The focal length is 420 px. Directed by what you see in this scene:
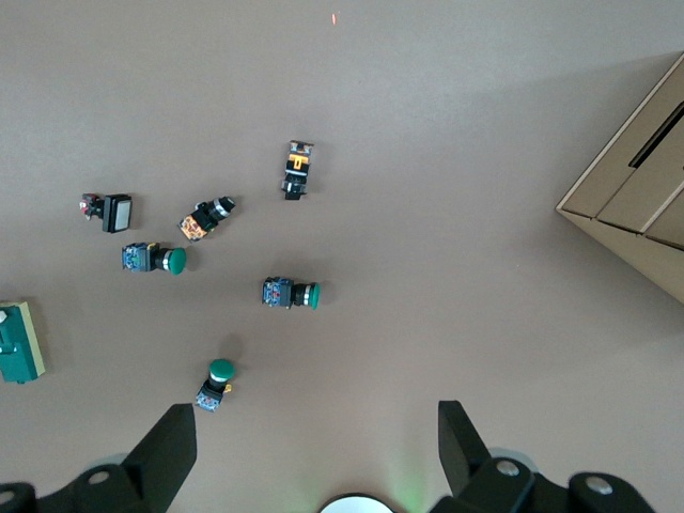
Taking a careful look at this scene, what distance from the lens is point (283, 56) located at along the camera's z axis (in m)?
0.520

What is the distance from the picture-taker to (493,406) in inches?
26.03

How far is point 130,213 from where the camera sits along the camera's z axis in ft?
1.889

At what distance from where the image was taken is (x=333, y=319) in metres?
0.621

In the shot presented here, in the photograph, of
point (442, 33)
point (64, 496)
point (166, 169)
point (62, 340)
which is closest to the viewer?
point (64, 496)

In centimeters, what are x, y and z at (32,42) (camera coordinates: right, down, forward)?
(-39.4, -27.3, 51.8)

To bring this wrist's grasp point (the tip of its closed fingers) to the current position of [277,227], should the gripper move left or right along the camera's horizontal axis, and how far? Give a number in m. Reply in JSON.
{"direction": "left", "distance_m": 0.084}

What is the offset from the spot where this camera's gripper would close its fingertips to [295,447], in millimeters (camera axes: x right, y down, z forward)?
(-71, 256, 523)

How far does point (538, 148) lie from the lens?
54.9 centimetres

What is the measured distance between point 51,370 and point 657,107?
0.931 metres

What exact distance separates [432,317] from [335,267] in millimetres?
165

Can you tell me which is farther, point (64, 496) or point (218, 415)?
point (218, 415)

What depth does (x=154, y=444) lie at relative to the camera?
0.119 m

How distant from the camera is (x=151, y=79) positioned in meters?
0.529

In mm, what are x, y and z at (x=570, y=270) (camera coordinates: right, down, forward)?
(327, 19, 597)

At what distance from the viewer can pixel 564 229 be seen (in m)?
0.579

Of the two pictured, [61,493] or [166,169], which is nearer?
[61,493]

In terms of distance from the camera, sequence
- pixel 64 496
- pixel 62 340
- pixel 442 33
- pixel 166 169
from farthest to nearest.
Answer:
pixel 62 340 → pixel 166 169 → pixel 442 33 → pixel 64 496

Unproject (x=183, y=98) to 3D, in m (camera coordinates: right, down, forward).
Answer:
(-0.210, -0.208, 0.535)

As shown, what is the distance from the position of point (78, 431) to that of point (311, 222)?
531mm

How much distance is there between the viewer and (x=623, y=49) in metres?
0.514

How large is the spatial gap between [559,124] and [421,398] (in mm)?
446

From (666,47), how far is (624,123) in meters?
0.096

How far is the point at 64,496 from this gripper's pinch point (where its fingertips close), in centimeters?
8.5

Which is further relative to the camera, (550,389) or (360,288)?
(550,389)

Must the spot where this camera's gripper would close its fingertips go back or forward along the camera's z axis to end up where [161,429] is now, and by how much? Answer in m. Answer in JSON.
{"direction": "back", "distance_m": 0.035}

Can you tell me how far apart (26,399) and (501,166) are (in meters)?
0.817
